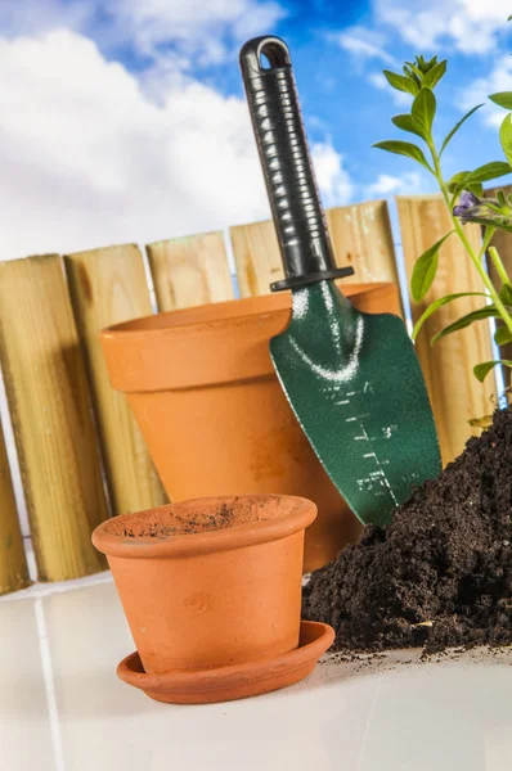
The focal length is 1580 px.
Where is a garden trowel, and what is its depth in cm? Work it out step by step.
Location: (326, 330)
Endpoints: (248, 41), (387, 519)
Apparent span = √((387 - 248)² + (519 - 41)²) = 498 px
Actual span ≈ 30.1 cm
Distance from the camera = focal length · actual span / apparent span = 1580 · 30.1 / 498 = 95.5 cm
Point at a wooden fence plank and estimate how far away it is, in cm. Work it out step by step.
Location: (458, 345)
Endpoints: (430, 195), (461, 450)
Apparent span = √((461 - 430)² + (450 - 195)²) = 257 px
Actual span ≈ 18.1 cm
Distance from the camera = focal length · actual span / apparent span = 1580 · 18.1 / 257 = 111.3 cm
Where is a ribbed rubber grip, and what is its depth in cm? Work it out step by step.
Location: (287, 166)
Endpoints: (259, 37), (313, 282)
Apparent span = √((313 - 259)² + (282 - 37)²) = 251 px
Actual span ≈ 15.2 cm
Distance from the camera = focal length · actual span / apparent span = 1580 · 15.2 / 251 = 95.7 cm
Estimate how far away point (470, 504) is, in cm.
82.8
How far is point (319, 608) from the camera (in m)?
0.835
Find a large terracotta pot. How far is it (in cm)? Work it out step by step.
Location: (230, 405)
Endpoints: (151, 318), (349, 541)
Apparent span = √((349 - 151)² + (541 - 318)²) = 298 px
Actual span ≈ 18.4 cm
Distance from the camera = focal length · actual span / apparent span = 1580 · 18.4 / 298 = 97.6 cm
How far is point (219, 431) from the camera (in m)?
0.967
